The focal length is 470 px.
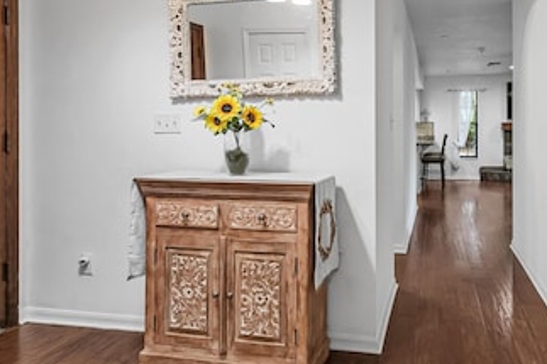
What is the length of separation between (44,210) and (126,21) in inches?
49.0

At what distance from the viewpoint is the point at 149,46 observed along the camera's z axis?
2.74 meters

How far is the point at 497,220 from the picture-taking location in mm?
5593

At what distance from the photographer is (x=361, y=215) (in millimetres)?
2409

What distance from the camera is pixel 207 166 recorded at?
2.71 meters

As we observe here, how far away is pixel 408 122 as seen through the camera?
4912 millimetres

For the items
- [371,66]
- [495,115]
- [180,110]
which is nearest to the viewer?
[371,66]

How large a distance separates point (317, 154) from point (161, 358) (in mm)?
1206

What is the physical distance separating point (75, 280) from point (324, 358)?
1.60m

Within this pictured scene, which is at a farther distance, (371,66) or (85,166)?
(85,166)

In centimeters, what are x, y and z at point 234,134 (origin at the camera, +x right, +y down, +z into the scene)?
(-19, -26, 252)

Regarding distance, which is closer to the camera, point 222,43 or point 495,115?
point 222,43

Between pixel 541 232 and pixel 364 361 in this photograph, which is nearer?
pixel 364 361

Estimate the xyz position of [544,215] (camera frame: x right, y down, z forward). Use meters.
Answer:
(1.86, 0.23, 3.00)

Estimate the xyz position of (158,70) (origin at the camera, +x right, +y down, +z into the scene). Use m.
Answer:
(-0.63, -0.65, 2.74)

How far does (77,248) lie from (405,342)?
1.98 meters

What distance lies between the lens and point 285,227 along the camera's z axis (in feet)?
7.03

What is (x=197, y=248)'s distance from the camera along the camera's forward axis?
231 cm

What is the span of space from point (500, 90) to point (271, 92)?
28.2 ft

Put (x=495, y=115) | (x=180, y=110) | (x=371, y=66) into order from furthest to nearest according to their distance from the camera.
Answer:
(x=495, y=115) > (x=180, y=110) > (x=371, y=66)

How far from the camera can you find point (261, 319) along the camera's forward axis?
2236 millimetres

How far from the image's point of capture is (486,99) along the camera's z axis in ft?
31.3

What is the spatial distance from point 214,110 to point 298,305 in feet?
3.26
